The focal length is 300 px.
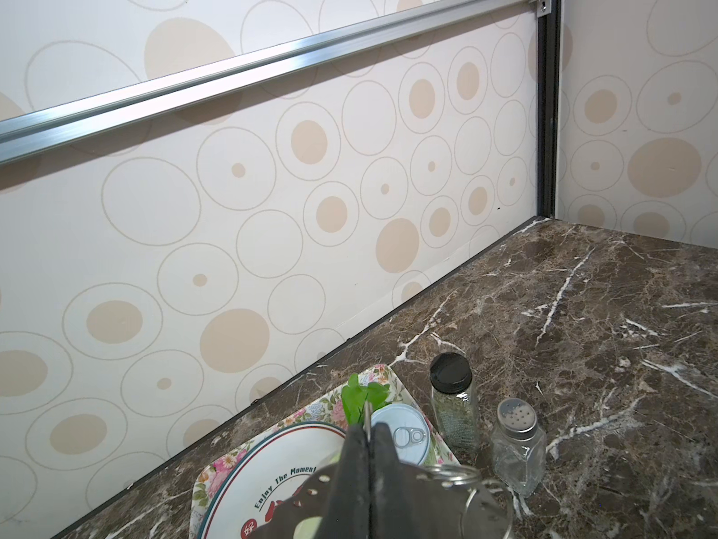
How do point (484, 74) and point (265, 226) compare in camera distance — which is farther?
point (484, 74)

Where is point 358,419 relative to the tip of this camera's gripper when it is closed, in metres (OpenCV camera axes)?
(-0.002, 0.103, 0.237)

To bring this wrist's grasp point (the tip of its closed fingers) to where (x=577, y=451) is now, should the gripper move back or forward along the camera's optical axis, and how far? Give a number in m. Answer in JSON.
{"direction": "forward", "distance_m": 0.215}

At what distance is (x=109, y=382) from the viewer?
42.5 cm

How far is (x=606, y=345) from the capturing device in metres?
0.396

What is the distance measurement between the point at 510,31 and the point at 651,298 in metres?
0.511

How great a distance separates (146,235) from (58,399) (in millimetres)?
231

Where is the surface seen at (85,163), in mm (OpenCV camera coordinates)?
(-312, -113, 351)

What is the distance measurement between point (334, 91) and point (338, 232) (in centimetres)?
20.5

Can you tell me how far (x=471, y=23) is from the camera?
53.2 cm

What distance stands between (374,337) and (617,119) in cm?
61.5

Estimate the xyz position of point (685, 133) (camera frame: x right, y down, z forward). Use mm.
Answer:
(562, -219, 501)

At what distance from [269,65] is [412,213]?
0.336 meters

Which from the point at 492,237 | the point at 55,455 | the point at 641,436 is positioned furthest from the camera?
the point at 492,237

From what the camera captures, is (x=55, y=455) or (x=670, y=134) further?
(x=670, y=134)

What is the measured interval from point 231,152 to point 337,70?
0.637 ft

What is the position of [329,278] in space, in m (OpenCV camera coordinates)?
(-0.053, 0.016, 0.548)

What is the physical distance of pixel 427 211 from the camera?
2.006ft

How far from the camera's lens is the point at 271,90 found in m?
0.417

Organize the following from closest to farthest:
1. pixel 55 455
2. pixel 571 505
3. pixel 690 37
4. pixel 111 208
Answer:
pixel 571 505, pixel 111 208, pixel 55 455, pixel 690 37

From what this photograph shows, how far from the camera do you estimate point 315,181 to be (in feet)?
1.590

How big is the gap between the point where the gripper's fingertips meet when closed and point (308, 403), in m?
0.409

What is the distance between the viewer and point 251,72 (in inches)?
14.65

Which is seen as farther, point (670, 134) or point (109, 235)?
point (670, 134)

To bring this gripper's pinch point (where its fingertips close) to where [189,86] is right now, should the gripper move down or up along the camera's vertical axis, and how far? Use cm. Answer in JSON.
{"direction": "up", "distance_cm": 24.7}

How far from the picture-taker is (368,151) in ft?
1.683

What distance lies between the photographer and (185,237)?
0.421 metres
